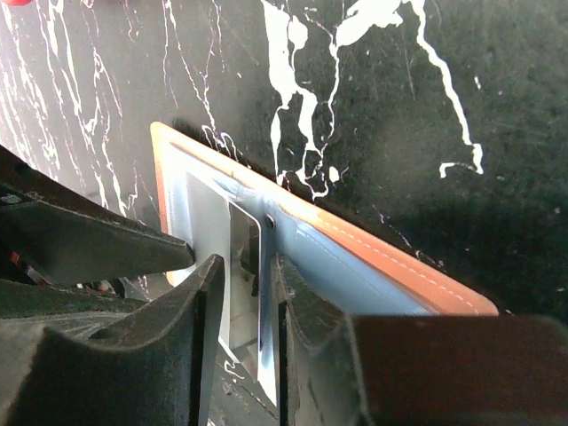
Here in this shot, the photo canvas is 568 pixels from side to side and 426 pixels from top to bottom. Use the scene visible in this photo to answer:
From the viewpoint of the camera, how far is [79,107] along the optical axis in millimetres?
263

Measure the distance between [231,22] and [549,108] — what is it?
100mm

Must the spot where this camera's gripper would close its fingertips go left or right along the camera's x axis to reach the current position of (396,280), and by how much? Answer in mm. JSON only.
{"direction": "right", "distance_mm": 48}

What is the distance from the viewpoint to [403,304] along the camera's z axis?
0.368 feet

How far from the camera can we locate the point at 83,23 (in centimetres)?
21.4

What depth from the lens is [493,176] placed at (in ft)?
0.293

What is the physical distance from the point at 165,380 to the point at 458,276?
7.7 cm

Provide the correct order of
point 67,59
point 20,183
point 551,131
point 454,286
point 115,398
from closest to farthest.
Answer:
point 115,398 < point 551,131 < point 454,286 < point 20,183 < point 67,59

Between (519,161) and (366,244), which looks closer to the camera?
(519,161)

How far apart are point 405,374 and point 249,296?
0.135 metres

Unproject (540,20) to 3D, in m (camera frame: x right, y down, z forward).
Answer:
(0.048, -0.036, 0.075)

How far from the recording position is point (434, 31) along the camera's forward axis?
8.8 centimetres

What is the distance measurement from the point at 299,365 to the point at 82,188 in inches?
12.28

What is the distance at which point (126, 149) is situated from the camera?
0.229m

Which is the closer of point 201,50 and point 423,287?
point 423,287

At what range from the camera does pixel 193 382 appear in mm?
98

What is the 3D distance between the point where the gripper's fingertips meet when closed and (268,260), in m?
0.009

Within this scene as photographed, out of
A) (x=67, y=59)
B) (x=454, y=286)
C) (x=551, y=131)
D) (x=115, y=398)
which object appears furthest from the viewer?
(x=67, y=59)

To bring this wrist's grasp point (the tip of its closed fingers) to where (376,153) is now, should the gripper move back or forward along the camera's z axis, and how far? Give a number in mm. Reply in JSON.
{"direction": "back", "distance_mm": 40}

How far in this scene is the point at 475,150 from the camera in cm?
9.0

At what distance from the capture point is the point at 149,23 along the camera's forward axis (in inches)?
6.56

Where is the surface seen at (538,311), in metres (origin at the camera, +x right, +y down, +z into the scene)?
(0.059, 0.023, 0.092)

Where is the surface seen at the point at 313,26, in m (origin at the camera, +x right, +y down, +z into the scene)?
(0.008, -0.053, 0.109)

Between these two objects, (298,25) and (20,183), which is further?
(20,183)

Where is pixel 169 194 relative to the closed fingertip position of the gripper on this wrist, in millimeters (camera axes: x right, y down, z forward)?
(-42, -28, 39)

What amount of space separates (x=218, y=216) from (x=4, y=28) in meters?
0.325
